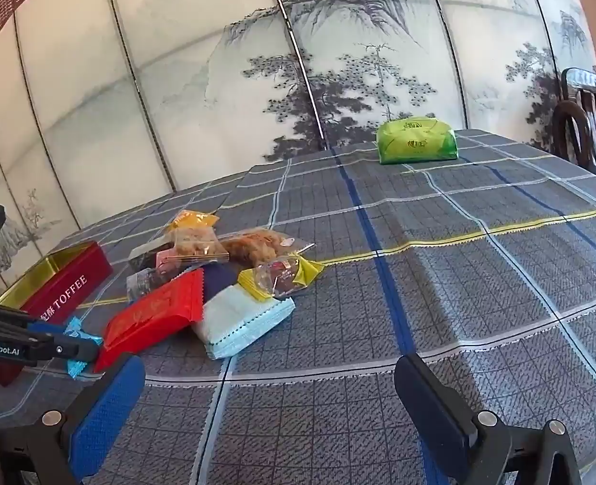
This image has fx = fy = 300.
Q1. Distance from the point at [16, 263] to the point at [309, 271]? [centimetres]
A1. 186.3 cm

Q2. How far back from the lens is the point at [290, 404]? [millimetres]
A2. 130 mm

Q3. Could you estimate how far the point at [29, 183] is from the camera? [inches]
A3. 35.6 in

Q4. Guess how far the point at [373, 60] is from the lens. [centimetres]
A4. 72.0 cm

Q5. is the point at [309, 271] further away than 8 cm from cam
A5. yes

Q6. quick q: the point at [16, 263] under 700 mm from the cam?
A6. no

